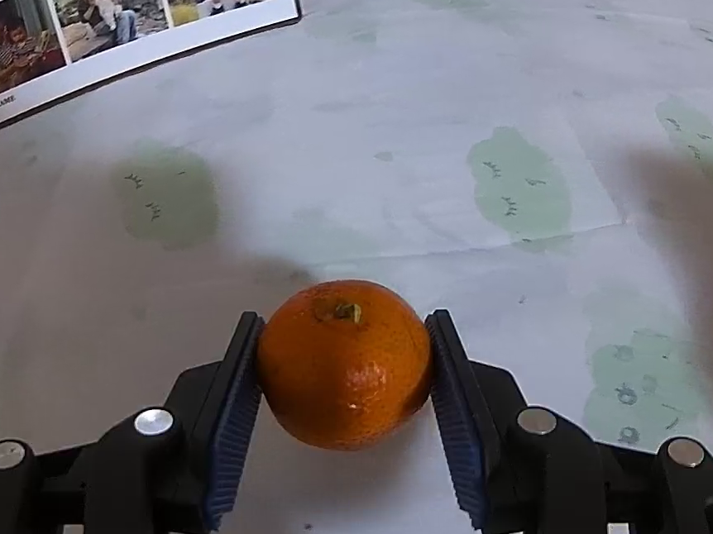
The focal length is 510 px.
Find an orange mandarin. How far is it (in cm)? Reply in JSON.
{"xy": [346, 369], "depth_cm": 9.3}
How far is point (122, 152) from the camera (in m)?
0.231
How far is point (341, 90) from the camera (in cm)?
25.9
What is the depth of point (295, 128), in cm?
23.9
